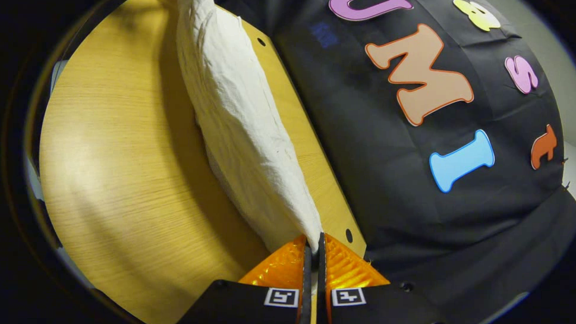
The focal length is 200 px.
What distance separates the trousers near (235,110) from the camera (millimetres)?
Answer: ~130 mm.
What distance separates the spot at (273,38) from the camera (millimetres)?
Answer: ~646 mm.
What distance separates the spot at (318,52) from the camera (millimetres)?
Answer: ~620 mm.
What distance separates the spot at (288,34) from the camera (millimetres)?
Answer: ~616 mm.
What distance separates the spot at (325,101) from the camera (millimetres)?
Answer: ~676 mm.
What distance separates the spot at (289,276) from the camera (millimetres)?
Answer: ~85 mm.
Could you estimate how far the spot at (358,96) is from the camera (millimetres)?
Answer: ~593 mm.
